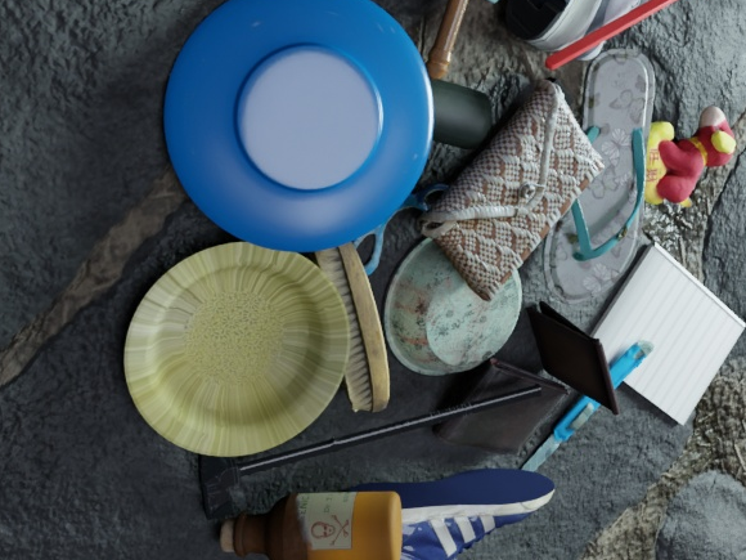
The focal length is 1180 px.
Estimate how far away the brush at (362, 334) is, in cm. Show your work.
Edges: (337, 246), (378, 411)
Real span across the view ≈ 15.2 cm
Span in the image = √((378 − 337)² + (411 − 246)²) = 170 px
Depth = focal length × real span ÷ span in the image = 1180 × 15.2 ÷ 170 = 105.5 cm
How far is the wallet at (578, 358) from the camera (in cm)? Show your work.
Edges: (526, 308), (616, 414)
Real span across the view ≈ 14.1 cm
Span in the image = √((616 − 526)² + (414 − 308)²) = 139 px
Depth = focal length × real span ÷ span in the image = 1180 × 14.1 ÷ 139 = 119.7 cm
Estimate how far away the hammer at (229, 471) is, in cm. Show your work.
Edges: (196, 467), (541, 393)
Real span across the view ≈ 32.3 cm
Span in the image = √((541 − 196)² + (467 − 393)²) = 353 px
Depth = focal length × real span ÷ span in the image = 1180 × 32.3 ÷ 353 = 108.0 cm
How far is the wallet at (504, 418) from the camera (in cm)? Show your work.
Edges: (455, 385), (551, 420)
Real span across the view ≈ 10.3 cm
Span in the image = √((551 − 455)² + (420 − 385)²) = 102 px
Depth = focal length × real span ÷ span in the image = 1180 × 10.3 ÷ 102 = 119.2 cm
